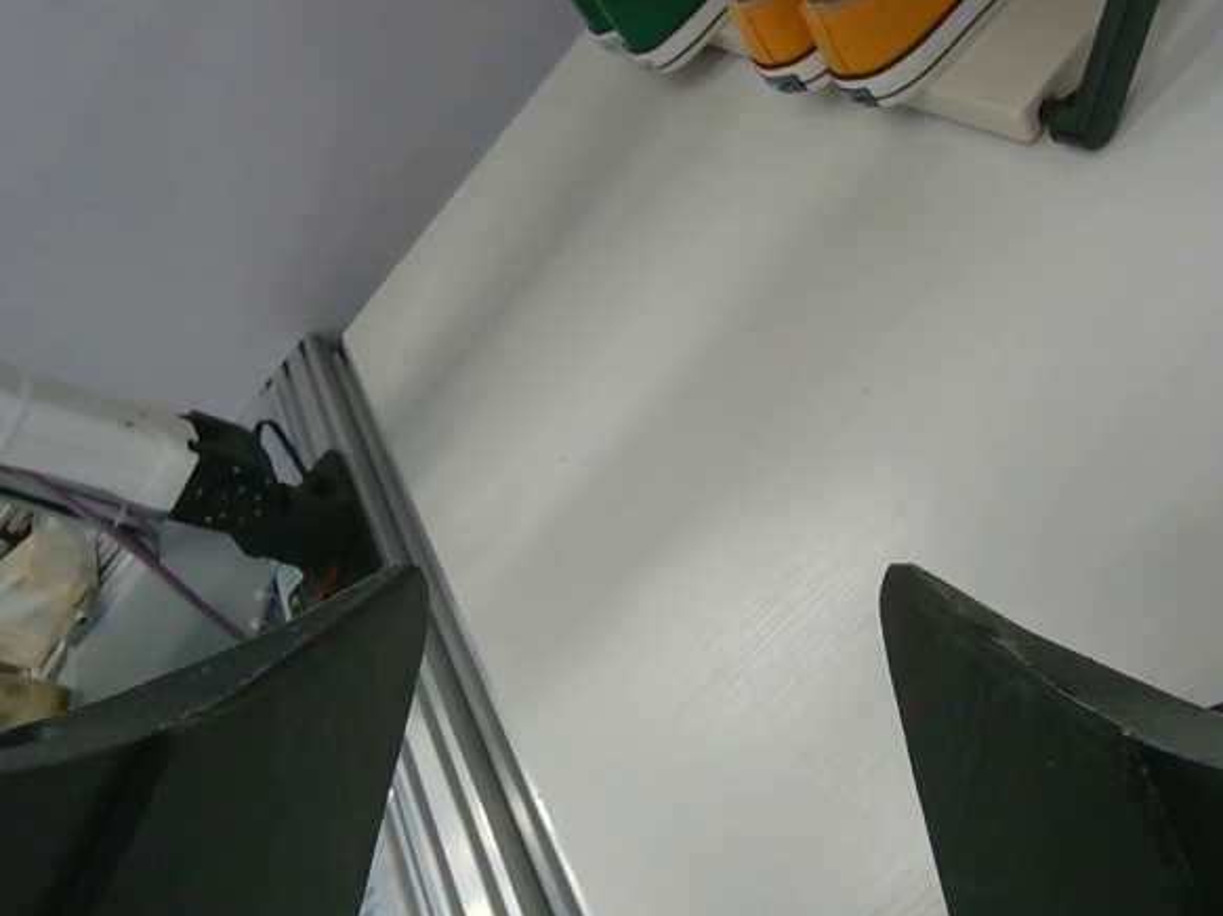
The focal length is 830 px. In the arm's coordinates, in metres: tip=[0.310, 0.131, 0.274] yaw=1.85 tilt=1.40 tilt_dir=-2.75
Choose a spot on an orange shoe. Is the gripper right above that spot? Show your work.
Orange shoe: pixel (889, 24)
Where the gripper would land: (1006, 766)
Gap right in the picture ≈ 0.029 m, after correcting for the viewing angle (in raw pixels, the point is left of the landing spot)
Gap up in the picture ≈ 0.367 m
Picture right, in the arm's axes = (cos(yaw), sin(yaw)) = (cos(1.85), sin(1.85)) = (-0.276, 0.961)
Picture up, in the arm's axes = (-sin(yaw), cos(yaw)) = (-0.961, -0.276)
Move = gap right × picture right + gap up × picture up = 0.029 × (-0.276, 0.961) + 0.367 × (-0.961, -0.276) = (-0.361, -0.073) m
Target = tip + move = (0.310, 0.131) + (-0.361, -0.073) = (-0.051, 0.058) m
Length of the move = √((-0.361)² + (-0.073)²) = 0.368 m
Lined up (within 0.02 m)? 0.368 ≥ 0.02, so no
